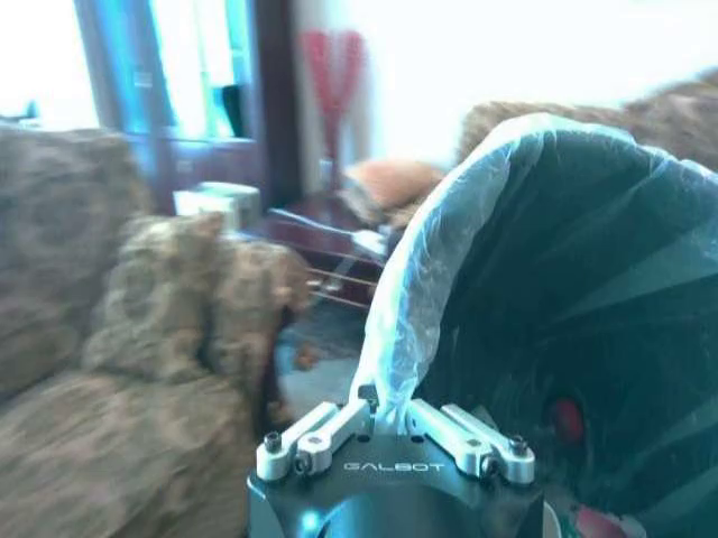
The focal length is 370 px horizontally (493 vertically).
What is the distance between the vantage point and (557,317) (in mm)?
287

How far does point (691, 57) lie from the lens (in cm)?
154.9

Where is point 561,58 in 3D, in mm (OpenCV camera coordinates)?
(955, -773, 1765)

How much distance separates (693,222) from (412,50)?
210.2 cm

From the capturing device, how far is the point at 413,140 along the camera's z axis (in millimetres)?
2210

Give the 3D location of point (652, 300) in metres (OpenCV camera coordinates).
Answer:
(0.197, 0.015, 0.248)

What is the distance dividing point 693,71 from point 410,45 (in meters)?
1.307

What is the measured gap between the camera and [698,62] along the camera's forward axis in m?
1.542

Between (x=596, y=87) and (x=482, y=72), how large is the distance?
0.537 m

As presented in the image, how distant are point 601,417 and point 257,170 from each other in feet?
7.470

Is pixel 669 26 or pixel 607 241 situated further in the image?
pixel 669 26

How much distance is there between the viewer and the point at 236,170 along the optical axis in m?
2.376

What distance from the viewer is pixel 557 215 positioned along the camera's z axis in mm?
249

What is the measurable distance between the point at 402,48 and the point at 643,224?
212.3 cm

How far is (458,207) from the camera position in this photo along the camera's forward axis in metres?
0.199

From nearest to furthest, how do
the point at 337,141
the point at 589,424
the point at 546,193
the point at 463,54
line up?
the point at 546,193 < the point at 589,424 < the point at 463,54 < the point at 337,141

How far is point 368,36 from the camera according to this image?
87.20 inches

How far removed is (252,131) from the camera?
2234 mm

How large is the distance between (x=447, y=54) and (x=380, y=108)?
45.8 centimetres

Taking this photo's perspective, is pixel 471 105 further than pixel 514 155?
Yes

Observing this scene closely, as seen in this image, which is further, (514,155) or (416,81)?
(416,81)

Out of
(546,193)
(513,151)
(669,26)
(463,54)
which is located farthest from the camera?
(463,54)

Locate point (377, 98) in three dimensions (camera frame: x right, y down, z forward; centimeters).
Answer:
(8.0, -80.8, 227.3)
